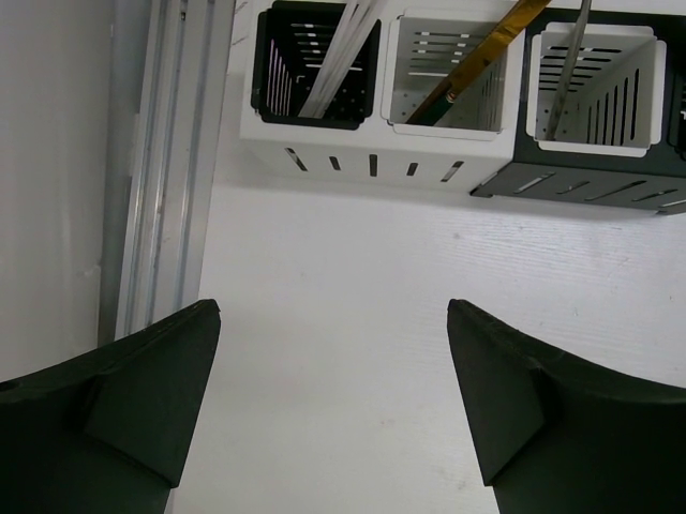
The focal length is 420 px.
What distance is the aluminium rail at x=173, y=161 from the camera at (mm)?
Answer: 444
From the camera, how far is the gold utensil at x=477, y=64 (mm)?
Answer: 287
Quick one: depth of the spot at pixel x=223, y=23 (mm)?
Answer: 443
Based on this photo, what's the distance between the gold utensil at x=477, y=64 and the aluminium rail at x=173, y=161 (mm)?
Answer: 317
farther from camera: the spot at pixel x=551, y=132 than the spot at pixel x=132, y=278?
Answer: No.
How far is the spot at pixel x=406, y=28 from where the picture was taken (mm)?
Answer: 295
